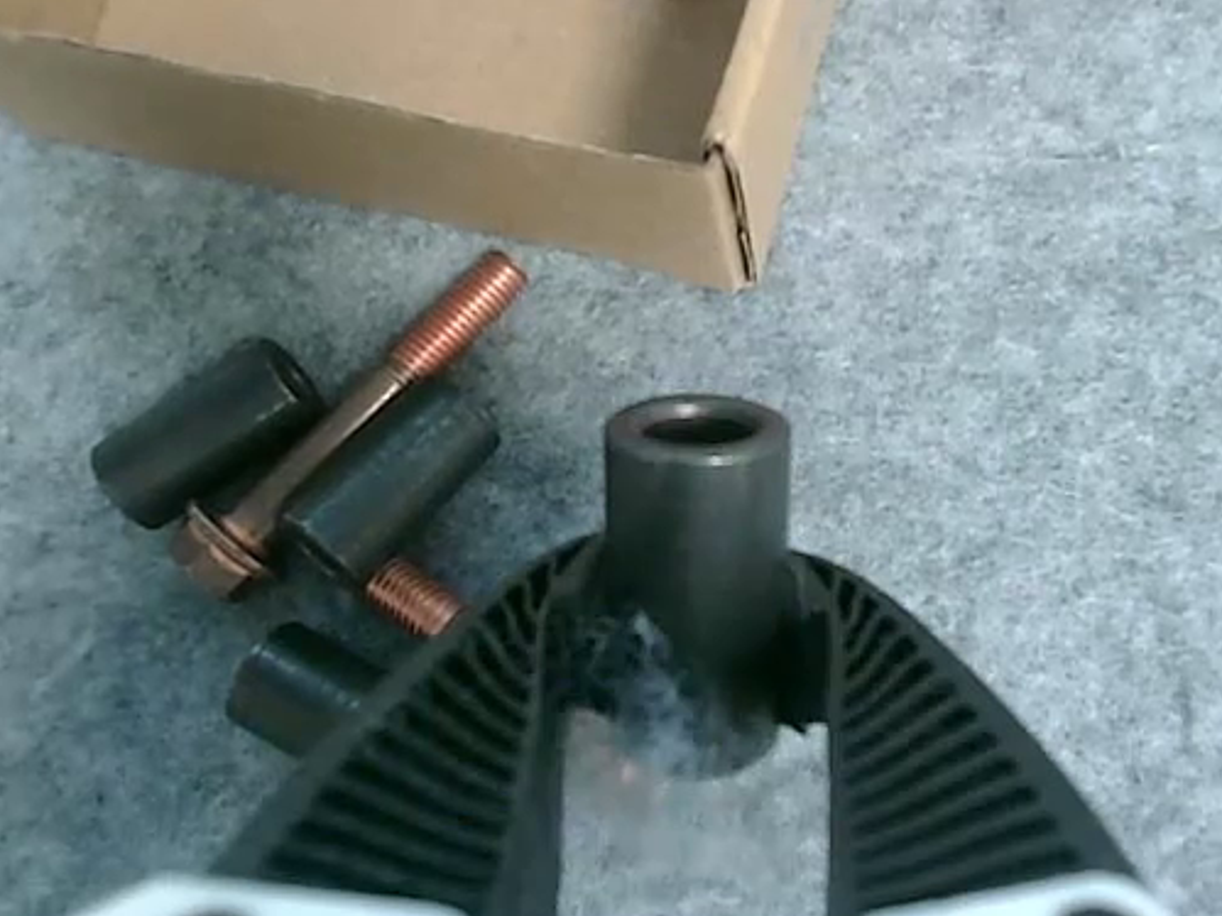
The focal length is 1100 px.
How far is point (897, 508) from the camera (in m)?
0.189
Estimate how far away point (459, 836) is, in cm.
8.3
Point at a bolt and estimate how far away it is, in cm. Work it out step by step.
Position in the image: (224, 549)
Edges: (191, 574), (523, 288)
Apparent span = √((523 - 191)² + (574 - 288)²) = 438 px
True span ≈ 7.2 cm
Depth = focal length × true span / apparent span = 1100 × 7.2 / 438 = 18.1 cm
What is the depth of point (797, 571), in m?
0.122
